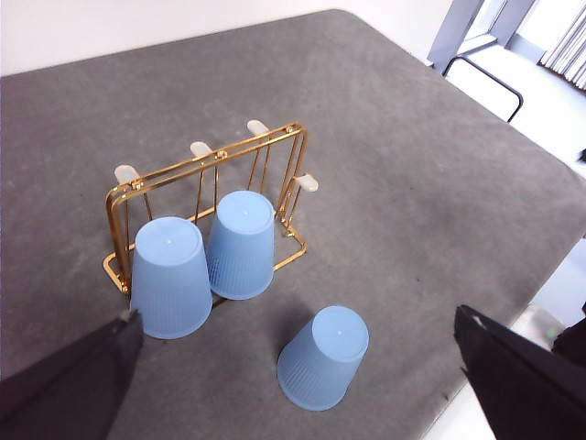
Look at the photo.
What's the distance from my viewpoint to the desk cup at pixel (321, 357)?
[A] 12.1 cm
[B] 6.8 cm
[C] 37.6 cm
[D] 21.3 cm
C
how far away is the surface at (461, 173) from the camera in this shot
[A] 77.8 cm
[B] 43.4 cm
A
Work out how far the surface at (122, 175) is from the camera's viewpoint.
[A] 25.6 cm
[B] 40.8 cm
B
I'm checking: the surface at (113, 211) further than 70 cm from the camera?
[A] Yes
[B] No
B
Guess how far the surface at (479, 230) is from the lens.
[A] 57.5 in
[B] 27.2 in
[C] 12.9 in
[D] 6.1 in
B
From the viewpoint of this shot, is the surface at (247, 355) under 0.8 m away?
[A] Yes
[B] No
A
